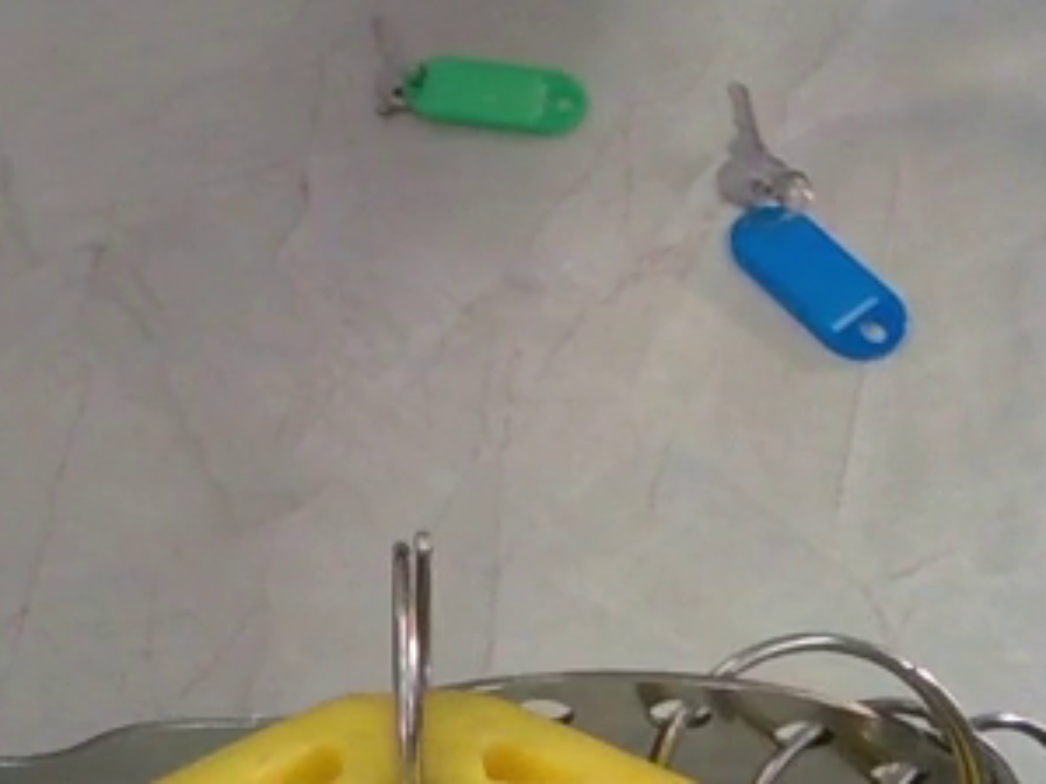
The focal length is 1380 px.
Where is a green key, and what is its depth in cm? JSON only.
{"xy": [449, 92], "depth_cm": 36.4}
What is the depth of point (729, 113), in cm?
36.0
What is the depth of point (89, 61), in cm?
38.9
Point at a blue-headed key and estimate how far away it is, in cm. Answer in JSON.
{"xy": [848, 306], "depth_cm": 31.7}
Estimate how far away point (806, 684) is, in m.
0.27
